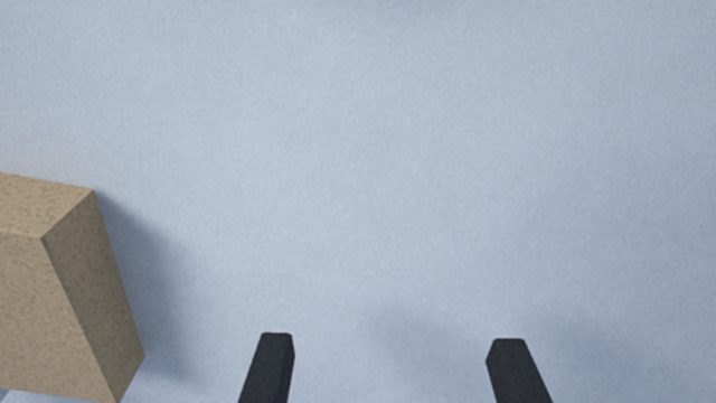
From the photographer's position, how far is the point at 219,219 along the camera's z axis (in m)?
0.143

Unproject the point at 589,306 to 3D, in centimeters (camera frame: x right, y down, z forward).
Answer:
(10.2, 4.6, 16.2)

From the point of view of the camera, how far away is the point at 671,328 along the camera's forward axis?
16.8cm

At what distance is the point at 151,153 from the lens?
0.415ft

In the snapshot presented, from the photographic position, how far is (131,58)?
0.107 m

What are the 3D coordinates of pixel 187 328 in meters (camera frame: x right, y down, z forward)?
(-0.088, 0.066, 0.189)

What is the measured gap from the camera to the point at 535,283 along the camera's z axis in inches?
6.10

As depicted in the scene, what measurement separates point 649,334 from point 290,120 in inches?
7.41

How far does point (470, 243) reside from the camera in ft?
0.470

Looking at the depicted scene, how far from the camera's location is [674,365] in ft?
0.607

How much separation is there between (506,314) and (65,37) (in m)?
0.191

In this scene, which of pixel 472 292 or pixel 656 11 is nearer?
pixel 656 11

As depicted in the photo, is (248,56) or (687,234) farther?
(687,234)

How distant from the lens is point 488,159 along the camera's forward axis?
0.396 feet

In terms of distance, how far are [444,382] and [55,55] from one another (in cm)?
22.4

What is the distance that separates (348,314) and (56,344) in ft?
0.406

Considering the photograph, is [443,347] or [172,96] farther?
[443,347]
